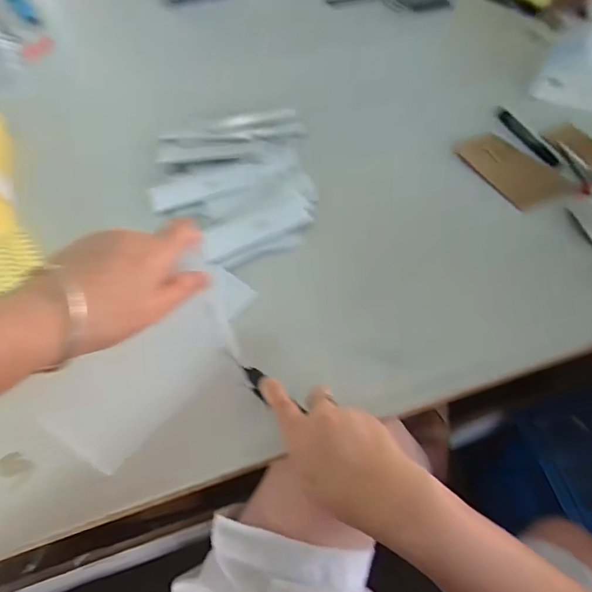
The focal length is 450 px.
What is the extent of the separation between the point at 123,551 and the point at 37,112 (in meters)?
0.74

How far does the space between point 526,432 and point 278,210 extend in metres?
0.62

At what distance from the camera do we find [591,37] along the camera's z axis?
2.009 feet

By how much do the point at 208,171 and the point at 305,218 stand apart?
0.540 feet

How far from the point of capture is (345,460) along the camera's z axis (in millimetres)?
307

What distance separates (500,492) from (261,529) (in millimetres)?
917

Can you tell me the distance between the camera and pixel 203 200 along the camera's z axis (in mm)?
569

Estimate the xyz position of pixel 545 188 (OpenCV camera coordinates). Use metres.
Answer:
(0.308, -0.133, 0.558)

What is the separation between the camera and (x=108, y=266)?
269mm

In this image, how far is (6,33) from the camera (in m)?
0.86

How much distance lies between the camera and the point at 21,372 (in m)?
0.24

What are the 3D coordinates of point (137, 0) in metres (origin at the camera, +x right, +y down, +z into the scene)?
(-0.353, -0.657, 1.006)

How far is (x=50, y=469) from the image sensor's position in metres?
0.40

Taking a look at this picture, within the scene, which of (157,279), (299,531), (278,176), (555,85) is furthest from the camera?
(555,85)

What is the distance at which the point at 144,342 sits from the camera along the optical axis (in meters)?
0.42

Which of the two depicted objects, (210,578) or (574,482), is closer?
(210,578)

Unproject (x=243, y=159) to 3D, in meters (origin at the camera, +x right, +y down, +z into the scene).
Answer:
(-0.070, -0.183, 0.605)

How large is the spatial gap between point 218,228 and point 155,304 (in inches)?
9.93

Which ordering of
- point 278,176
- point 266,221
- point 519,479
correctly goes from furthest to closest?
point 519,479, point 278,176, point 266,221

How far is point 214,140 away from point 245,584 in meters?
0.53

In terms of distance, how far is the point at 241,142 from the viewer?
619mm

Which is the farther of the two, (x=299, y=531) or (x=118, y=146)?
(x=118, y=146)

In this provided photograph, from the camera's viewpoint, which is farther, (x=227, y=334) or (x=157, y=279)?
(x=227, y=334)
